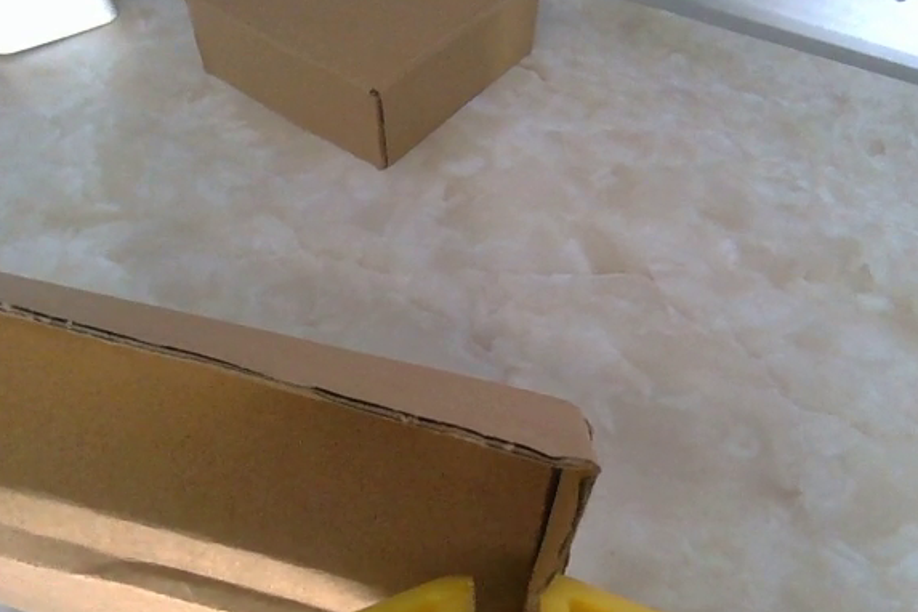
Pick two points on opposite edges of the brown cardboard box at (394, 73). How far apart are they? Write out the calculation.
Physical size ≈ 18.5 cm
Endpoints: (210, 73), (502, 73)
Size in the image = 502 - 210 = 292 px
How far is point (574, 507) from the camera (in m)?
0.084
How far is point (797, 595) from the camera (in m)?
0.254
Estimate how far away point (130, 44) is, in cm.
41.2
